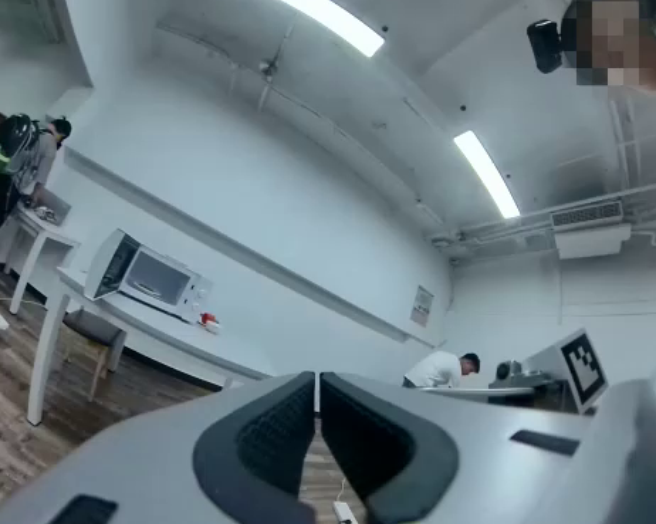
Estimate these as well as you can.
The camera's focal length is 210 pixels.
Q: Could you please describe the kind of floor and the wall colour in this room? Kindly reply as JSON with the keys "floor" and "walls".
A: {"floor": "wood-look planks", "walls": "white"}
Q: Does the camera see the surface at (178, 146) at a greater distance than the surface at (344, 142)? Yes or no?
A: No.
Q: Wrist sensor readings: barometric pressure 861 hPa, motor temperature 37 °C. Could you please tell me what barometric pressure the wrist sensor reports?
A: The wrist sensor reports a barometric pressure of 861 hPa.
Q: So how far away from us is the surface at (135, 173) in this picture?
A: 1.54 m.
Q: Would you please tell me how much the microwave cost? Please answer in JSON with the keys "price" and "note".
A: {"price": null, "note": "I'm sorry, but the price can't be determined from the photo."}
Q: What's the depth of the microwave @ (148, 279) in this frame?
A: 0.83 m.
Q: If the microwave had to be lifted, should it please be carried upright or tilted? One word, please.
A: Upright
